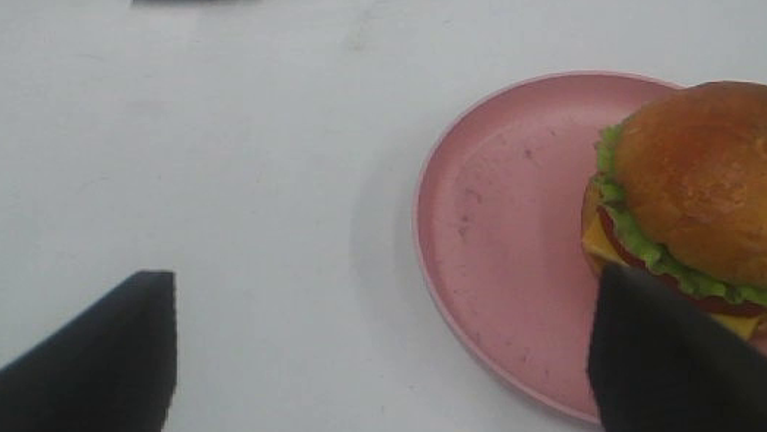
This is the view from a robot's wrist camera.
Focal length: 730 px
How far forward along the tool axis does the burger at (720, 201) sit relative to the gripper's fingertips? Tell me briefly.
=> The burger at (720, 201): 16.5 centimeters.
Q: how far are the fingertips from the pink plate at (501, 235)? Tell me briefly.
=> 28.7 centimeters, roughly.
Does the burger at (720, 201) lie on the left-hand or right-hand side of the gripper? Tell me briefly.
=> Right, judging by the image.
